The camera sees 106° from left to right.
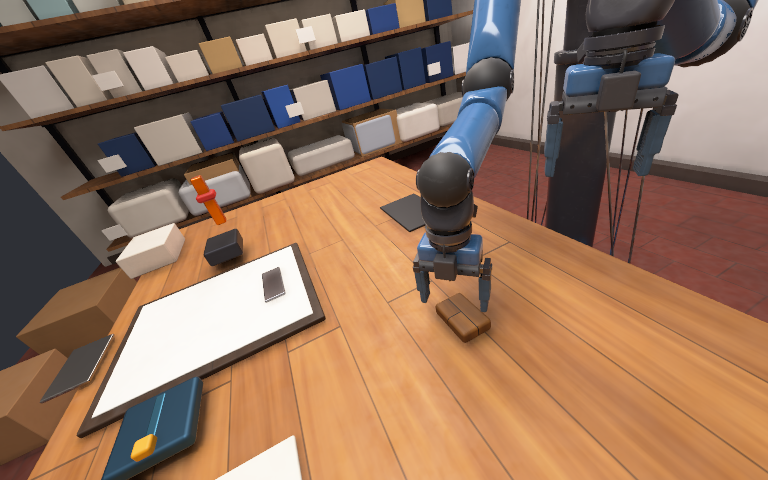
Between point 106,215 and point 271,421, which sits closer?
point 271,421

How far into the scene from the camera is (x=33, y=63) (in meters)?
2.37

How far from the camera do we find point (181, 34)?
8.670ft

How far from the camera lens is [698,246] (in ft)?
5.03

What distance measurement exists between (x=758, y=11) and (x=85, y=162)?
4.92 meters

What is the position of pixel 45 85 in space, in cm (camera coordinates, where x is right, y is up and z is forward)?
(-238.3, 108.7, 206.4)

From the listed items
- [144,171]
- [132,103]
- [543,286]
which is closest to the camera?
[543,286]

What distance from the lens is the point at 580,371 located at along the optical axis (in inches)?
16.52

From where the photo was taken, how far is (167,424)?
45.4 cm

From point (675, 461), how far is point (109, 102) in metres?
3.25

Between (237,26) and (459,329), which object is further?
(237,26)

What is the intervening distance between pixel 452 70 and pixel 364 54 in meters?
0.98

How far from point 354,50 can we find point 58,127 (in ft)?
9.32

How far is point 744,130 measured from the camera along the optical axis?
1.75 metres

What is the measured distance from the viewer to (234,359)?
57.2cm

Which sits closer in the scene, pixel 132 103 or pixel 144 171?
pixel 144 171

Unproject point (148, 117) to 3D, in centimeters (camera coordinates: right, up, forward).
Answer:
(-223.4, 116.2, 278.2)

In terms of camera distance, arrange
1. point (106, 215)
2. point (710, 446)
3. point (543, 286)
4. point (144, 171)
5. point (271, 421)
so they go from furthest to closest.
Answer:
1. point (106, 215)
2. point (144, 171)
3. point (543, 286)
4. point (271, 421)
5. point (710, 446)

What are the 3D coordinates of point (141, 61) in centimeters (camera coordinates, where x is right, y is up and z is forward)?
(-180.2, 132.7, 218.0)

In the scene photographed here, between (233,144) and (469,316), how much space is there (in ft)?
8.98

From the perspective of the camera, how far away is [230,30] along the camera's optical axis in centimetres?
276.6

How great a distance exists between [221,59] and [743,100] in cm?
354.0

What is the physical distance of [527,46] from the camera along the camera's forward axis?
2.78m
